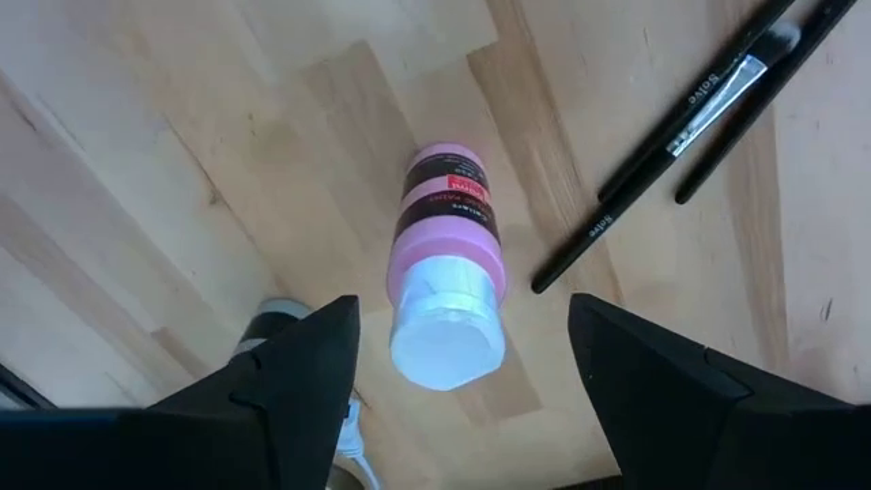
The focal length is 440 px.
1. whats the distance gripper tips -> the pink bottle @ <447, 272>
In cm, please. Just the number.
1.3
